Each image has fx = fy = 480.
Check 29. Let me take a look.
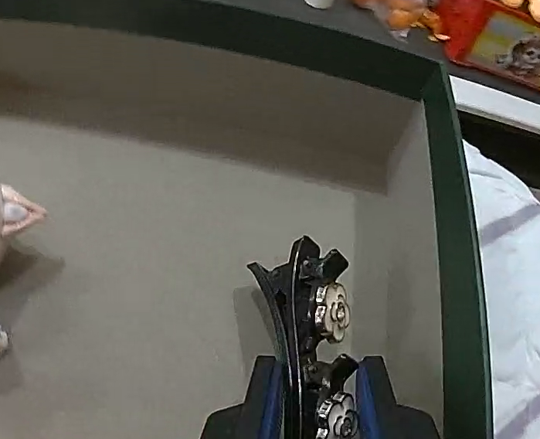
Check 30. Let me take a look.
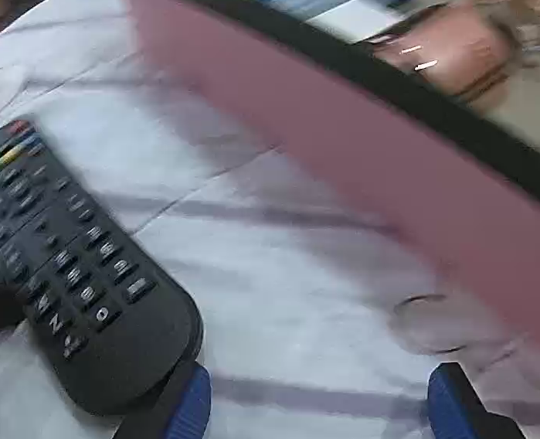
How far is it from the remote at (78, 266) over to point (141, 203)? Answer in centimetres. Somewhere around 3.6 centimetres.
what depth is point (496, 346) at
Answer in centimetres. Around 12.4 centimetres.
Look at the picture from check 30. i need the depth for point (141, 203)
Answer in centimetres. The depth is 16.7 centimetres.
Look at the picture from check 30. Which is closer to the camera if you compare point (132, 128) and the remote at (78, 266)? The remote at (78, 266), I think.
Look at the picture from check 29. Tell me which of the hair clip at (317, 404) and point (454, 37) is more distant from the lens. Point (454, 37) is more distant.
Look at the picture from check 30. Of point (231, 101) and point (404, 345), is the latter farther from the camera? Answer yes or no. No.
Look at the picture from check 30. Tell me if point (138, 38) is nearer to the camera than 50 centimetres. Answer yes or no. Yes.
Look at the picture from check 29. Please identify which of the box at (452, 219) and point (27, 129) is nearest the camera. The box at (452, 219) is closer.
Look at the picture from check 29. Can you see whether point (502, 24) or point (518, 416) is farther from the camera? Point (502, 24) is further away.
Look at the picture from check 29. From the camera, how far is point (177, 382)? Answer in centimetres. It's 13.5 centimetres away.
